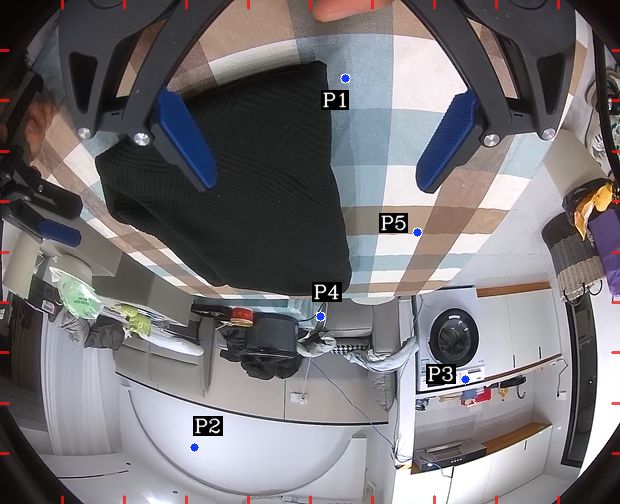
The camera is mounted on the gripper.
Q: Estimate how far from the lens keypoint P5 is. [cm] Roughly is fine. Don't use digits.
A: thirty-four centimetres
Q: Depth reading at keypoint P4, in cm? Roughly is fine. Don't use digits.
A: one hundred eighty-one centimetres
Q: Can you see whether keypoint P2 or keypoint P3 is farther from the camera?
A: keypoint P2
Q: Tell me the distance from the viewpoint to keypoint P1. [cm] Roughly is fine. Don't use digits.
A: fifteen centimetres
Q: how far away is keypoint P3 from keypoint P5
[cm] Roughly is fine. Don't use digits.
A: two hundred five centimetres
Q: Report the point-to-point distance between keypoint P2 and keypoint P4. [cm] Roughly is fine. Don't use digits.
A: two hundred fifty-nine centimetres
